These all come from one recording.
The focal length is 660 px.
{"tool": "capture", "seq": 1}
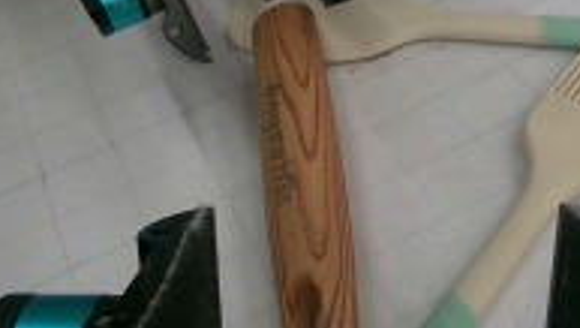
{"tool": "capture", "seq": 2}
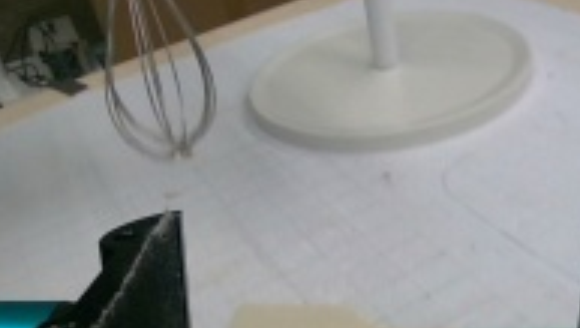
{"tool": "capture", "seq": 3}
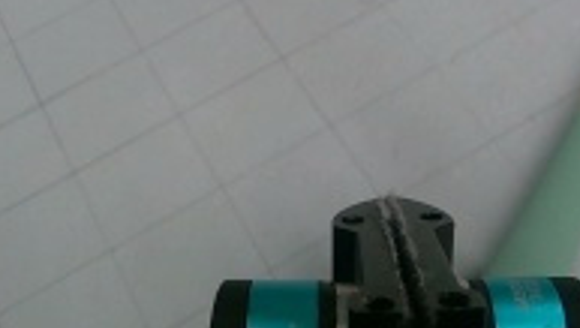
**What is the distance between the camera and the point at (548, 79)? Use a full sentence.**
The camera is separated from the point at (548, 79) by 12.5 cm.

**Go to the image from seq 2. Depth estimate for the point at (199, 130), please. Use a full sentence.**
The point at (199, 130) is at a depth of 48.0 cm.

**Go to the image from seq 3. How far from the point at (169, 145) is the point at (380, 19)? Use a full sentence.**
Going straight from the point at (380, 19) to the point at (169, 145) covers 5.0 cm.

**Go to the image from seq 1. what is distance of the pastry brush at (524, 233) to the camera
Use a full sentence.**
The image puts the pastry brush at (524, 233) at a depth of 15.7 cm.

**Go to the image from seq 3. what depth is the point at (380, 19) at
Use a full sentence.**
The camera sees the point at (380, 19) at a depth of 13.8 cm.

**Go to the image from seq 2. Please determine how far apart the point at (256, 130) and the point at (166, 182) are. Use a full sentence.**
The segment joining the point at (256, 130) and the point at (166, 182) has a length of 7.7 cm.

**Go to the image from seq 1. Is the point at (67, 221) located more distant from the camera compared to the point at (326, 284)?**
Yep

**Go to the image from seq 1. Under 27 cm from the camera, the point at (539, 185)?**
Yep

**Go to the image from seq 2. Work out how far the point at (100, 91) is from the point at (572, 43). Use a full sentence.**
Measured in 3D, the distance from the point at (100, 91) to the point at (572, 43) is 39.3 cm.

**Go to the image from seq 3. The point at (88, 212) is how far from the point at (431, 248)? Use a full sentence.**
The direct distance between the point at (431, 248) and the point at (88, 212) works out to 7.1 cm.

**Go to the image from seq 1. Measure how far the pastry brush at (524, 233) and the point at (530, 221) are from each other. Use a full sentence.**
The pastry brush at (524, 233) and the point at (530, 221) are 0.4 cm apart.

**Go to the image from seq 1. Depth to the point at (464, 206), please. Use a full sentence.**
From the lens, the point at (464, 206) is about 17.1 cm away.

